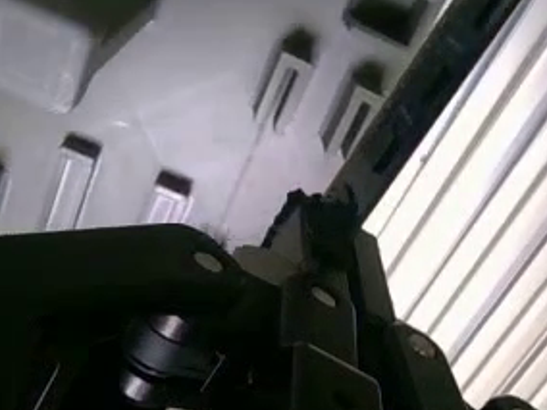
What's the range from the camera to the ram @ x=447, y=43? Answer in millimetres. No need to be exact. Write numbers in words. one hundred fifty-two millimetres
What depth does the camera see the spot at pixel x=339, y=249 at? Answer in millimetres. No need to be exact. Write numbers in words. one hundred forty-five millimetres
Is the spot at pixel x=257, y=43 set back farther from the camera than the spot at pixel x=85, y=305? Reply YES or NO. YES
